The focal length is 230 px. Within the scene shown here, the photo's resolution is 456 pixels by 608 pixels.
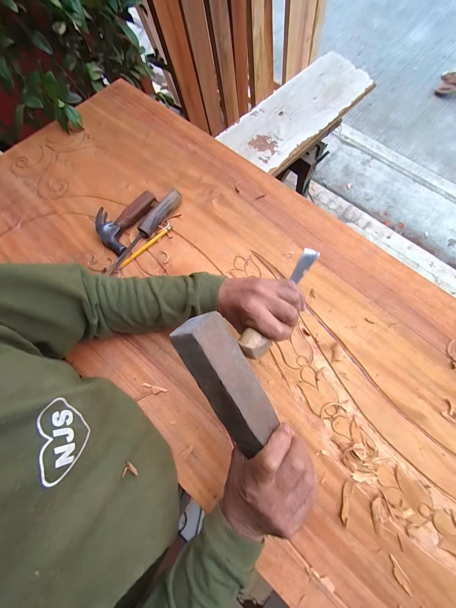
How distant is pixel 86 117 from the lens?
0.61m

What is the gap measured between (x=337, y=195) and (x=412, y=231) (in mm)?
608

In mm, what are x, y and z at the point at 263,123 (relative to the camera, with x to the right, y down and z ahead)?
(97, -496, 625)

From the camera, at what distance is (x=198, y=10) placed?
2.604 ft

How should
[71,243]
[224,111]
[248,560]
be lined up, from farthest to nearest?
[224,111] → [71,243] → [248,560]

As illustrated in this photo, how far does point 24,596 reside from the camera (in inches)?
6.04

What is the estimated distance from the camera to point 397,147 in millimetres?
1849

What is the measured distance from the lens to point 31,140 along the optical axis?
0.58 m

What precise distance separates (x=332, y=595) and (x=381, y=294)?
0.48 m

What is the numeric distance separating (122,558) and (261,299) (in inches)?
12.24

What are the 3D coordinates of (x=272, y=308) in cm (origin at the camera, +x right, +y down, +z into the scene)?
(5.8, 0.6, 29.3)

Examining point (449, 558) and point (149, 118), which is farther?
point (149, 118)

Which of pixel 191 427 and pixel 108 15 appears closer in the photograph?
pixel 191 427

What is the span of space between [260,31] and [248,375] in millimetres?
1610

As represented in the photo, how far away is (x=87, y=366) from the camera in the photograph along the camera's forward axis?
0.42m

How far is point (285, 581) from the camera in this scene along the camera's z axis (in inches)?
12.92

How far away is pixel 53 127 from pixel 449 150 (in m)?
2.60

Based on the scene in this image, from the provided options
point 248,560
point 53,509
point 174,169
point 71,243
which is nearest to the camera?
point 53,509

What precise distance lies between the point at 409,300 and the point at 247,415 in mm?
422

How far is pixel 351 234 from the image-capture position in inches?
19.97

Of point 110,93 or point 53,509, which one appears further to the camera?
point 110,93

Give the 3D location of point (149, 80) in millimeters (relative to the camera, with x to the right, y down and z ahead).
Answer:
(-287, -816, 831)

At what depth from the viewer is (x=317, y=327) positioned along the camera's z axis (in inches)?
17.32
